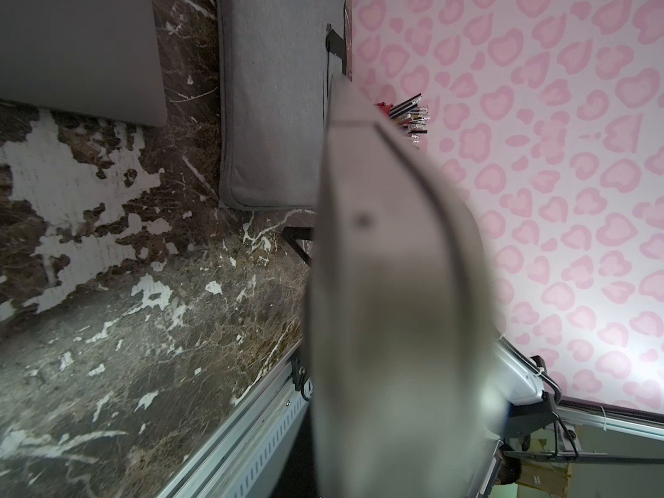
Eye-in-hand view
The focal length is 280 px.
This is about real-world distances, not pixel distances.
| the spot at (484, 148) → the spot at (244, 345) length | 0.68 metres |
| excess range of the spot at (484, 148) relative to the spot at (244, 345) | 0.30 metres |
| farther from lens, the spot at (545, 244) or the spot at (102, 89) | The spot at (545, 244) |
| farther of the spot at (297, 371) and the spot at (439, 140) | The spot at (439, 140) |
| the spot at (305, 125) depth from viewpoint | 0.43 metres |
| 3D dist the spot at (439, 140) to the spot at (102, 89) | 0.70 metres |
